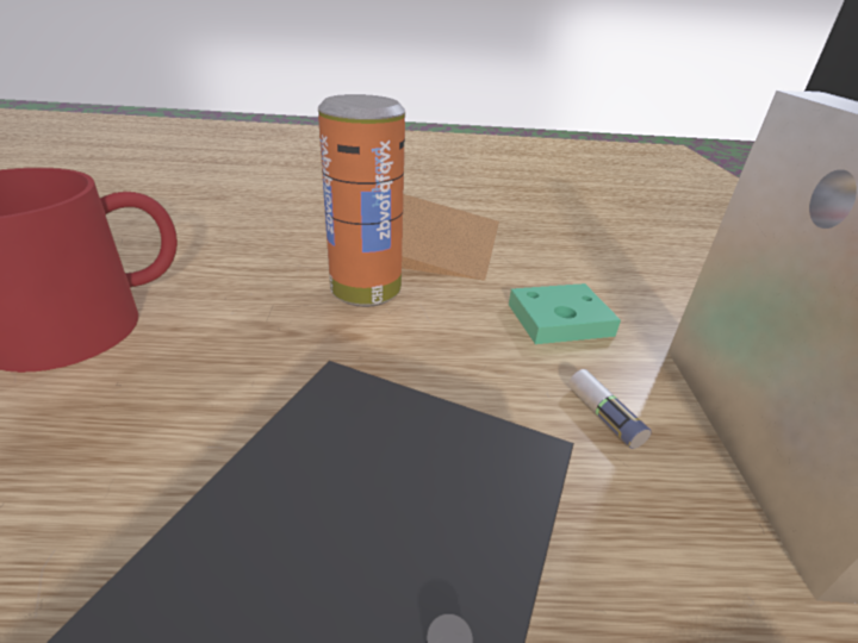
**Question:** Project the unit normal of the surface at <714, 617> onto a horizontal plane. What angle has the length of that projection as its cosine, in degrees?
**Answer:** around 90 deg

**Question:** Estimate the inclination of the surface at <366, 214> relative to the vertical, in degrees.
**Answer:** around 0 deg

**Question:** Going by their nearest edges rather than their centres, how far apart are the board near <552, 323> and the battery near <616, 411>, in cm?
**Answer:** around 4.3 centimetres

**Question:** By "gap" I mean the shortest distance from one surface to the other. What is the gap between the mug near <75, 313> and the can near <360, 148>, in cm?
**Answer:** around 9.9 centimetres

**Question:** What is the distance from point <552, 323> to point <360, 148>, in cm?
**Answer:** around 16.3 centimetres

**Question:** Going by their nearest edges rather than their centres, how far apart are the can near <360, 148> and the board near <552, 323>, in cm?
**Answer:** around 8.1 centimetres

